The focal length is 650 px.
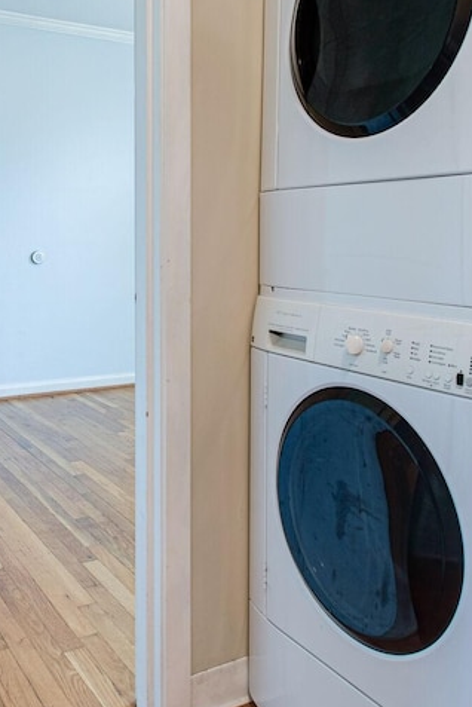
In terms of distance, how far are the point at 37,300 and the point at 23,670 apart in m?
3.14

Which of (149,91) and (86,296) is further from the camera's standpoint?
(86,296)

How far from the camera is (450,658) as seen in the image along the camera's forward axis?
1.18 meters

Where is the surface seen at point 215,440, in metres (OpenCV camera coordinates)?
(-0.05, 0.19, 1.54)

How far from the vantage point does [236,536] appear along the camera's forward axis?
161cm

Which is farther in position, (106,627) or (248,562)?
(106,627)

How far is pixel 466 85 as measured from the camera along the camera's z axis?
3.40 ft

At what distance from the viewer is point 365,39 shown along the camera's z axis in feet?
3.87

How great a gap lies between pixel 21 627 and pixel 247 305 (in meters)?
1.14

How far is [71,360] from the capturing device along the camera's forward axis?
15.6ft

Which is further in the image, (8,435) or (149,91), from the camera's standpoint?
(8,435)

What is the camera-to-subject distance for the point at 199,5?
1.34 m

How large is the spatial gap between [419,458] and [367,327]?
9.3 inches

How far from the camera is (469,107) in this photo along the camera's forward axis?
1.04 metres

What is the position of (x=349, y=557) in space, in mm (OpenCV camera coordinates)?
(199, 362, 1324)

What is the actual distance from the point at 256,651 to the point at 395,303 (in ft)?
2.94

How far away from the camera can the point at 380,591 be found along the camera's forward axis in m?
1.28

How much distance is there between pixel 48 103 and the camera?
4.30 m

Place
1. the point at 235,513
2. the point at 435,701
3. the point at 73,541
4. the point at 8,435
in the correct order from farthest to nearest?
the point at 8,435, the point at 73,541, the point at 235,513, the point at 435,701

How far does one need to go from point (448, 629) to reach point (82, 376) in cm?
394

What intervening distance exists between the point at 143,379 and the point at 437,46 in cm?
89

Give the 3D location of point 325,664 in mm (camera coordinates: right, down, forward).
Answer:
(162, 588, 1426)

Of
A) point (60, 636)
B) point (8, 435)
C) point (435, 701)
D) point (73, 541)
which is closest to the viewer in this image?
point (435, 701)
